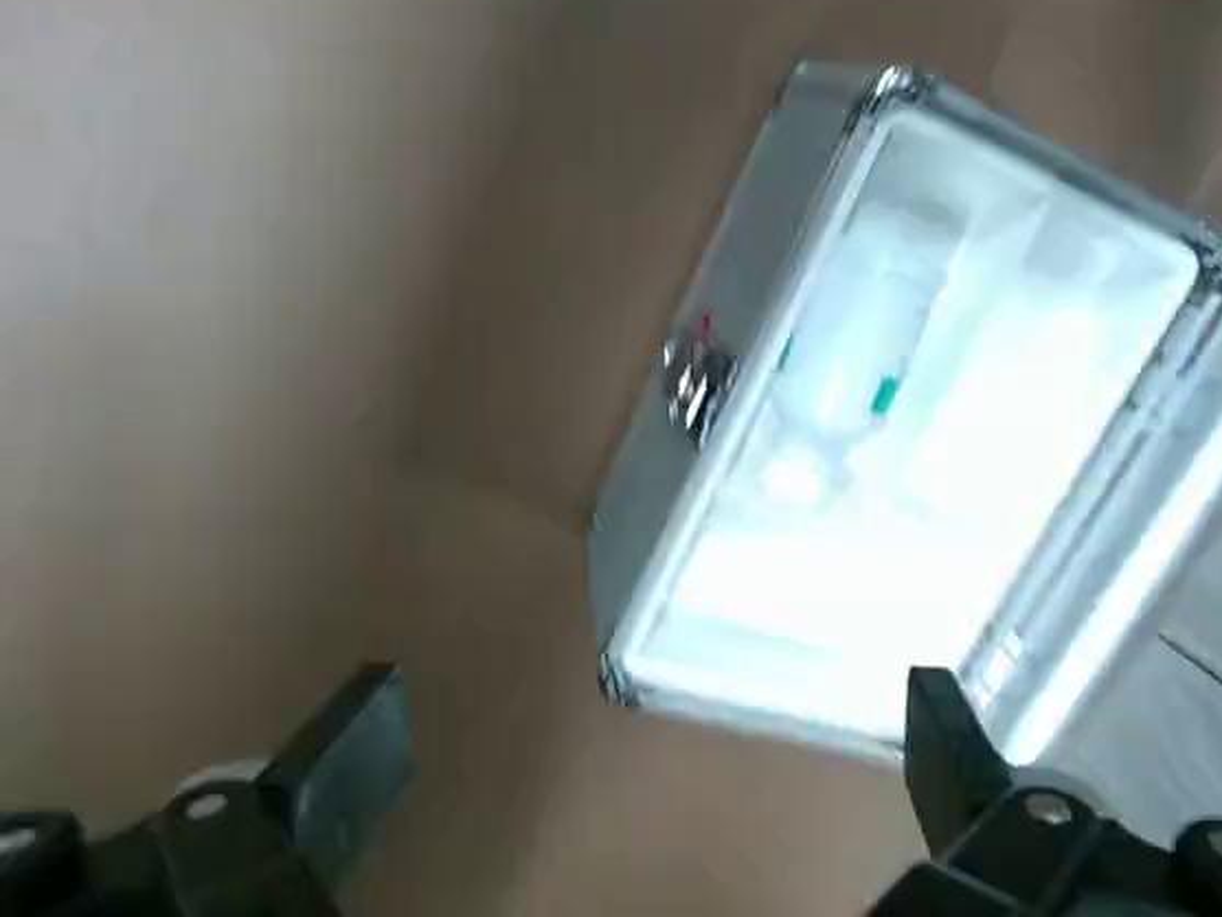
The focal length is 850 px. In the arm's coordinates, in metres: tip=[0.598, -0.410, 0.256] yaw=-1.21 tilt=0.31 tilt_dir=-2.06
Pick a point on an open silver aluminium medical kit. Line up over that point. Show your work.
Open silver aluminium medical kit: pixel (922, 459)
Spot straight below the gripper: (580, 320)
Offset right in the image ≈ 0.118 m
Offset up in the image ≈ -0.030 m
Image right, in the arm's axes = (cos(yaw), sin(yaw)) = (cos(-1.21), sin(-1.21)) = (0.353, -0.936)
Image up, in the arm's axes = (-sin(yaw), cos(yaw)) = (0.936, 0.353)
Move = offset right × image right + offset up × image up = 0.118 × (0.353, -0.936) + (-0.030) × (0.936, 0.353) = (0.014, -0.121) m
Goal = tip + move = (0.598, -0.410) + (0.014, -0.121) = (0.612, -0.531) m
Length of the move = √(0.014² + (-0.121)²) = 0.122 m
Lined up before moving (within 0.02 m)? 0.122 ≥ 0.02, so no
